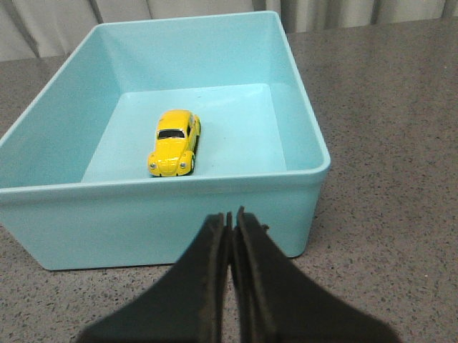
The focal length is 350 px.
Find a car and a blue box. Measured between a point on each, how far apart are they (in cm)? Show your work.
Car: pixel (172, 158), depth ≈ 35.8 cm
Blue box: pixel (83, 205), depth ≈ 23.3 cm
Gap across the image ≈ 4.9 cm
Depth gap = 35.8 - 23.3 = 12.5 cm
Total distance = √(gap across the image² + depth gap²) = √(4.9² + 12.5²) = 13.4 cm
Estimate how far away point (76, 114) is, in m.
0.383
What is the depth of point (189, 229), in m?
0.255
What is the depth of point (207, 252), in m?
0.091
